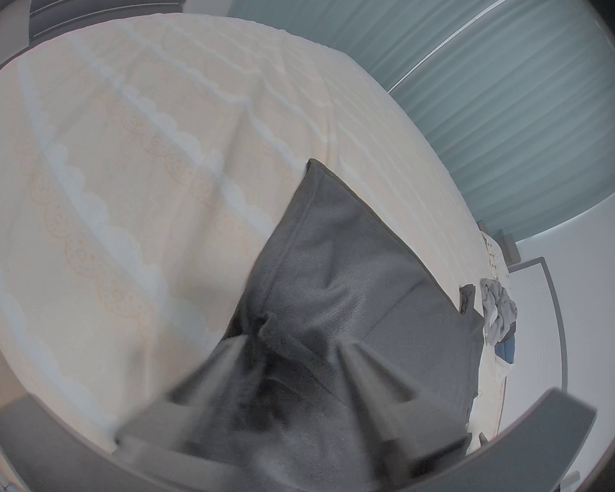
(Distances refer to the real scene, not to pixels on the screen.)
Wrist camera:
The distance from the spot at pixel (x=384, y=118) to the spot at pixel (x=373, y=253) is 48 cm.
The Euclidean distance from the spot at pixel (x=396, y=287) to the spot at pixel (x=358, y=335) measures 7 cm.
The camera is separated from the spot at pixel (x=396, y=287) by 18 cm.
